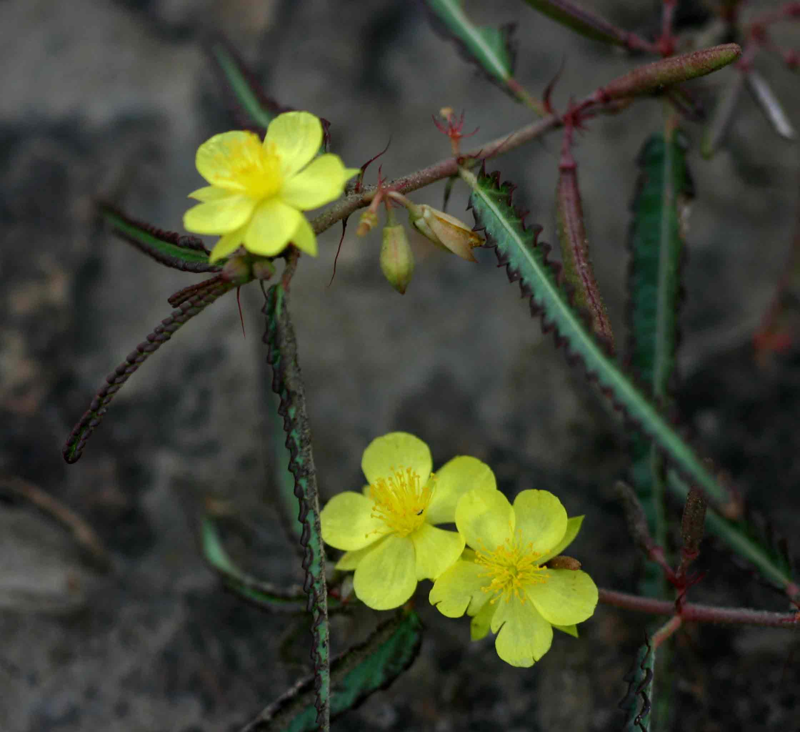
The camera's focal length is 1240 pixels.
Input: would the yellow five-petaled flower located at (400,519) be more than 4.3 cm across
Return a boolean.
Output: False
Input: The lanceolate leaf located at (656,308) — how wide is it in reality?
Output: 0.6 cm.
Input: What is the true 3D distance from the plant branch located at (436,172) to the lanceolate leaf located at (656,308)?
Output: 4.1 cm.
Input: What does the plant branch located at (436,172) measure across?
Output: 0.2 cm.
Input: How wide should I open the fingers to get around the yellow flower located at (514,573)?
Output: 1.9 cm.
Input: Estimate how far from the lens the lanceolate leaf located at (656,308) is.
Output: 16.6 cm.
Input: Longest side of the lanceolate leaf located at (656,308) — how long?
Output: 6.2 cm.
